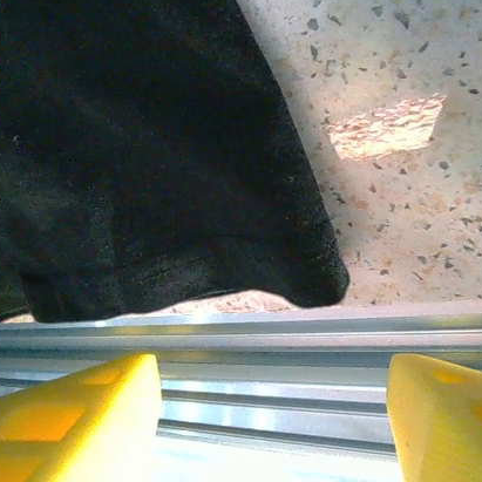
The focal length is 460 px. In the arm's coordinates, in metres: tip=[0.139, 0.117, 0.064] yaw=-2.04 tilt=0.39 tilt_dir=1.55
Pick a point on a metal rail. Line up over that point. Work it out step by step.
Metal rail: pixel (289, 385)
Going straight down, the gripper lands at: (335, 222)
Error right in the image ≈ -0.014 m
Error up in the image ≈ -0.096 m
Image right, in the arm's axes = (cos(yaw), sin(yaw)) = (cos(-2.04), sin(-2.04)) = (-0.452, -0.892)
Image up, in the arm's axes = (-sin(yaw), cos(yaw)) = (0.892, -0.452)
Move = error right × image right + error up × image up = -0.014 × (-0.452, -0.892) + (-0.096) × (0.892, -0.452) = (-0.079, 0.056) m
Goal = tip + move = (0.139, 0.117) + (-0.079, 0.056) = (0.060, 0.173) m
Length of the move = √((-0.079)² + 0.056²) = 0.097 m
Lined up before moving (within 0.02 m)? 0.097 ≥ 0.02, so no
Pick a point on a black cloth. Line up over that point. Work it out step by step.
Black cloth: pixel (97, 160)
Going straight down, the gripper lands at: (335, 222)
Error right in the image ≈ -0.081 m
Error up in the image ≈ 0.006 m
Image right, in the arm's axes = (cos(yaw), sin(yaw)) = (cos(-2.04), sin(-2.04)) = (-0.452, -0.892)
Image up, in the arm's axes = (-sin(yaw), cos(yaw)) = (0.892, -0.452)
Move = error right × image right + error up × image up = -0.081 × (-0.452, -0.892) + 0.006 × (0.892, -0.452) = (0.042, 0.070) m
Goal = tip + move = (0.139, 0.117) + (0.042, 0.070) = (0.181, 0.187) m
Length of the move = √(0.042² + 0.070²) = 0.082 m
Lined up before moving (within 0.02 m)? 0.082 ≥ 0.02, so no
